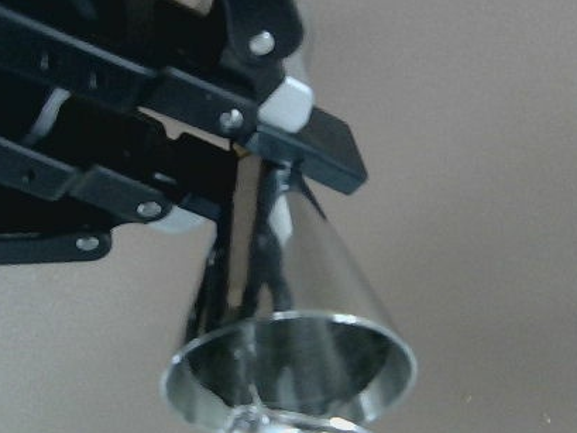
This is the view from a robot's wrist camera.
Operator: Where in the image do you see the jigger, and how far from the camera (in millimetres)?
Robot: x=291, y=315, 101 millimetres
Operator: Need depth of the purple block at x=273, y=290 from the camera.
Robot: I'd need a view that shows the purple block, and this one doesn't.
